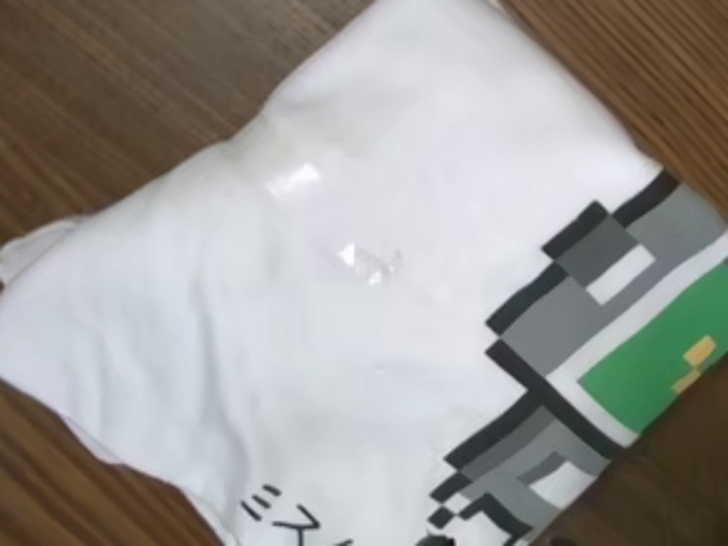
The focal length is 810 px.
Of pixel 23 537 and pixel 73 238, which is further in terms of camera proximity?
pixel 23 537

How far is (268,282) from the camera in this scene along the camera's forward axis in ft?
0.730

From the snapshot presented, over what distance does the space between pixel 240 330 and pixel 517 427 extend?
8.1 centimetres

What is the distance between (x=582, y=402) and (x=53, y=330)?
0.149m

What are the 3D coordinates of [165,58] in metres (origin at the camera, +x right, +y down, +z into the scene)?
(-0.058, -0.065, 0.259)

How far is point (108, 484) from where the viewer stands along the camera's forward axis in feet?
0.949

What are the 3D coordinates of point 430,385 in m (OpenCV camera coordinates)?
(0.019, 0.031, 0.226)

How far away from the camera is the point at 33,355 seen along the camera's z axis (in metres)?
0.247

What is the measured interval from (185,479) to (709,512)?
16.8 centimetres

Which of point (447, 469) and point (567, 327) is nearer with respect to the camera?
point (567, 327)

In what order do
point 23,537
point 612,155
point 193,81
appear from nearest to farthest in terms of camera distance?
point 612,155, point 193,81, point 23,537

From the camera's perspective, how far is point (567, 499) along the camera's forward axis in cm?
24.0

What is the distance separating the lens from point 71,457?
290 millimetres

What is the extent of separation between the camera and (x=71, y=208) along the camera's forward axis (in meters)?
0.273

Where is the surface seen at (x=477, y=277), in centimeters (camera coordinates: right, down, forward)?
(3.1, 0.1, 21.6)

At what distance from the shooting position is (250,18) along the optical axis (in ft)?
0.828

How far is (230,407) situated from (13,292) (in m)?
0.068

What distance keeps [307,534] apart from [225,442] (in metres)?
0.038

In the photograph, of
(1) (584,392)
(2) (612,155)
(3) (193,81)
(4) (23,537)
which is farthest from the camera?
(4) (23,537)

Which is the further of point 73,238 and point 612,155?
point 73,238

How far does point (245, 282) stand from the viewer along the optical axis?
22.3 cm

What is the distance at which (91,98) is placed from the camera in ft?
0.871

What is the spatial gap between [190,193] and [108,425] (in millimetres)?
77
